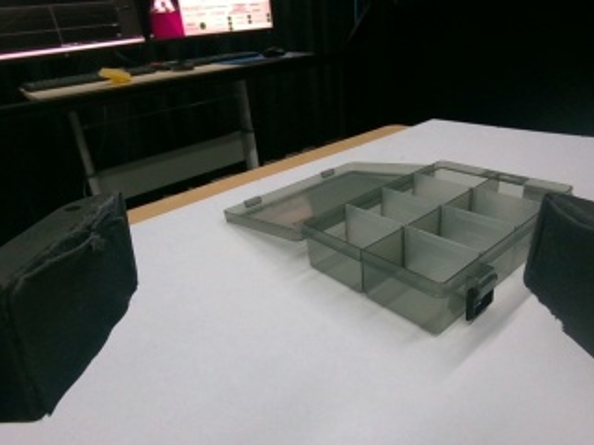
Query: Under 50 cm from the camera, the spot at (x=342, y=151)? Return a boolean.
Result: False
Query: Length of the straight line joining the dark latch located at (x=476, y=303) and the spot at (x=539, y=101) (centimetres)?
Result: About 81.9 cm.
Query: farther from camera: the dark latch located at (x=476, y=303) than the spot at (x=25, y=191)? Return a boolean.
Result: False
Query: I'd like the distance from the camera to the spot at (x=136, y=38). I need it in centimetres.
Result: About 158.8 cm.
